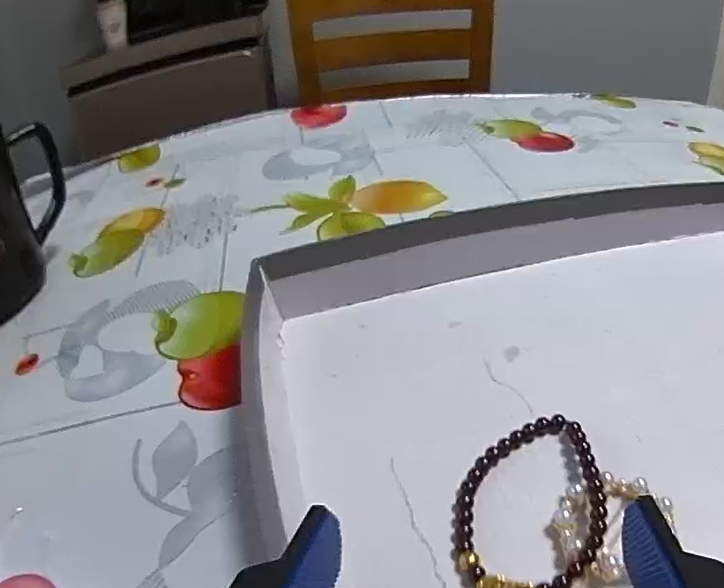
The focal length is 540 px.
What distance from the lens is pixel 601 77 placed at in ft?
4.420

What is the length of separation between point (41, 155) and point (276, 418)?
144.2 centimetres

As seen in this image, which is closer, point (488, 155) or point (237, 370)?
point (237, 370)

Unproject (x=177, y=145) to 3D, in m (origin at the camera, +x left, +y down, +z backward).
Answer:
(0.185, -0.148, -0.503)

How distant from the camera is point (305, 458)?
0.626ft

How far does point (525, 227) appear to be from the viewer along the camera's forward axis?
0.259m

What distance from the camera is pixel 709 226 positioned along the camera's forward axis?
0.918ft

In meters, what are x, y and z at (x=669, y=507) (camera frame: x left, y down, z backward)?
(-0.099, 0.069, -0.147)

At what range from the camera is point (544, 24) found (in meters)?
1.256

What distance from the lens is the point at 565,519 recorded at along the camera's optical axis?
0.150 metres

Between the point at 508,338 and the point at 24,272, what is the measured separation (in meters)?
0.308

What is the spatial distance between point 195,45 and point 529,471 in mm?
991

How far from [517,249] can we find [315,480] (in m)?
0.152

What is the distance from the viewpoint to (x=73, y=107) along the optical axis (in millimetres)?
911

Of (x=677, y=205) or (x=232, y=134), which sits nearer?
(x=677, y=205)

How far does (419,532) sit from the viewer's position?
0.159 m

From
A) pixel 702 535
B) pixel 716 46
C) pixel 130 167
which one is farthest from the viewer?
pixel 716 46
